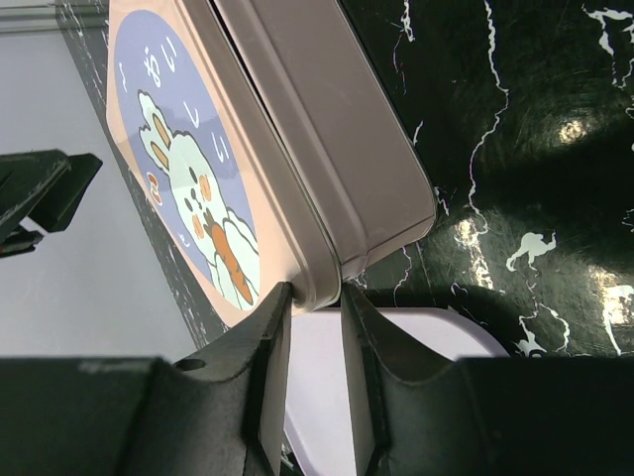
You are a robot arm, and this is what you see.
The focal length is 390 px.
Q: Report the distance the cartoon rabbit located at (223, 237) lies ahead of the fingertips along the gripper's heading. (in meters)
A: 0.046 meters
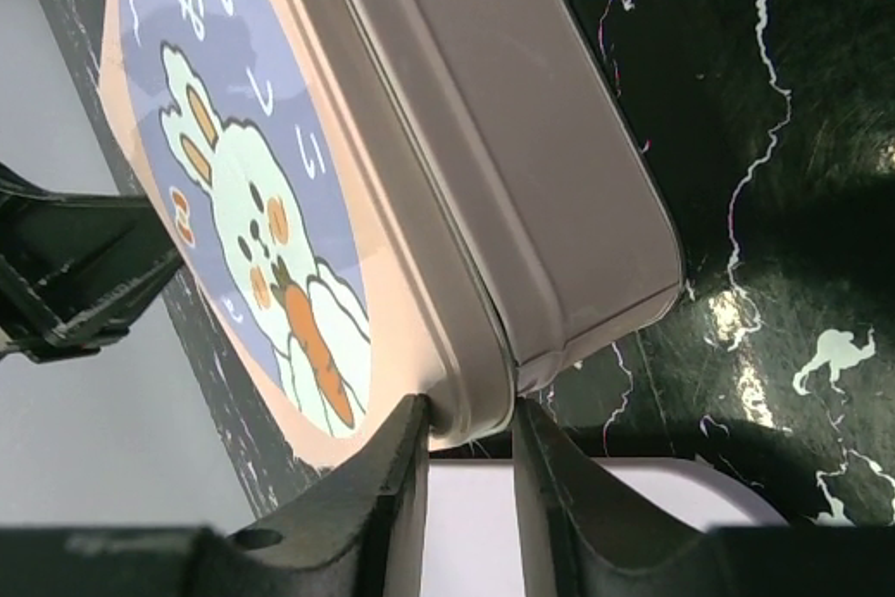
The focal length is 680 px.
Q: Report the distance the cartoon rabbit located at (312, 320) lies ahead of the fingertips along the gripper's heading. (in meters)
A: 0.045 meters
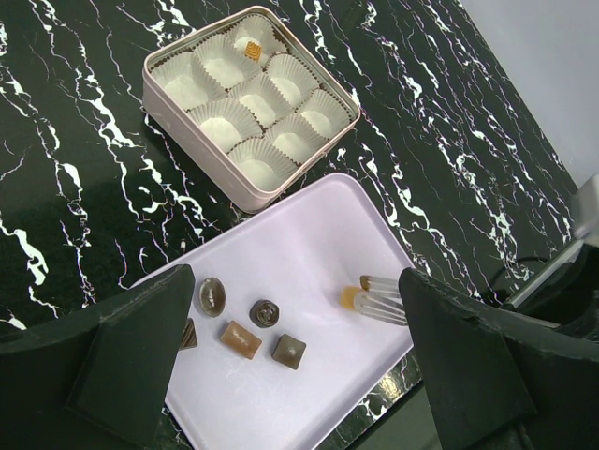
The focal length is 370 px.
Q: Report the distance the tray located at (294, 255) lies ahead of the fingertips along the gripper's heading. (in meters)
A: 0.157 meters
